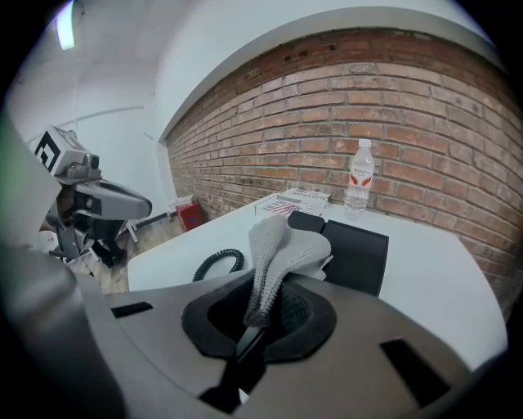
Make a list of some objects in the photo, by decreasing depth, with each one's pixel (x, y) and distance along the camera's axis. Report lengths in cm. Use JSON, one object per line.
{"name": "red box", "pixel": [189, 214], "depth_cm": 113.5}
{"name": "white cardboard box", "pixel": [308, 201], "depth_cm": 38.2}
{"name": "clear plastic bottle", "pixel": [362, 165], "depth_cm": 25.4}
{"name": "black coiled cable", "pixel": [199, 273], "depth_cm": 17.4}

